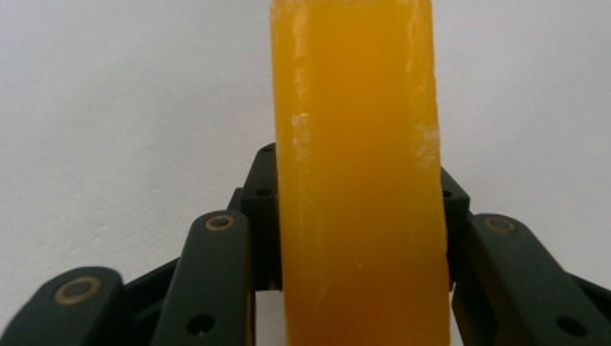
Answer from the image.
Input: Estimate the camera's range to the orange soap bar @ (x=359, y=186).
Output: 0.072 m
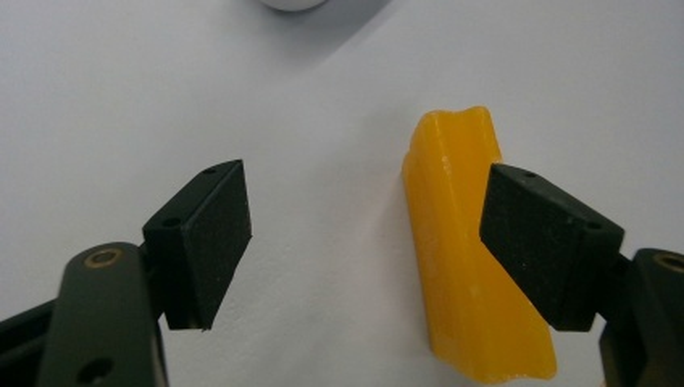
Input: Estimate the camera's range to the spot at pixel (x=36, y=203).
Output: 0.205 m
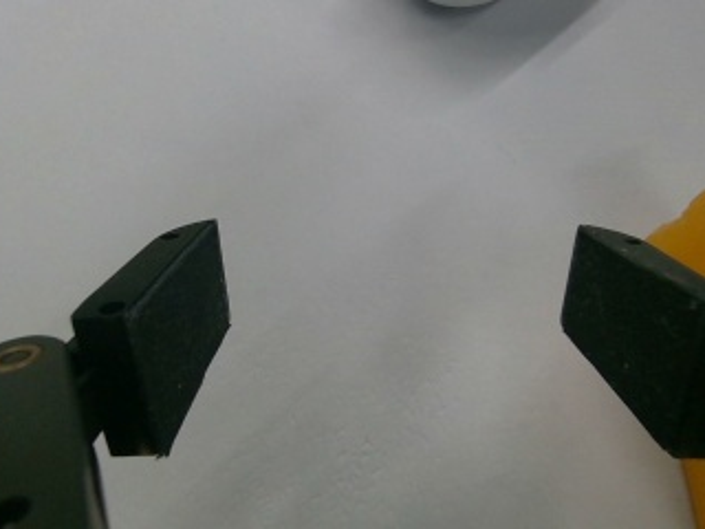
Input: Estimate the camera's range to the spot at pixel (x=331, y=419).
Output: 0.165 m
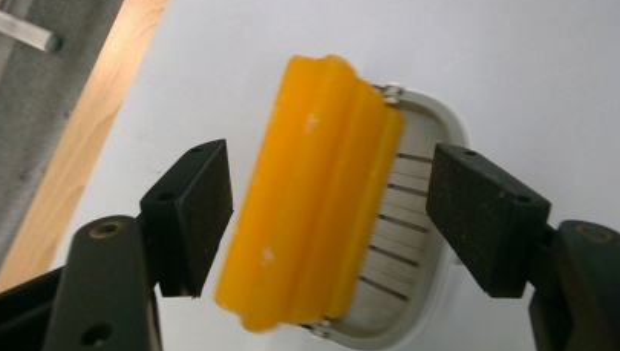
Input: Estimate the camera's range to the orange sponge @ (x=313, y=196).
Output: 0.143 m
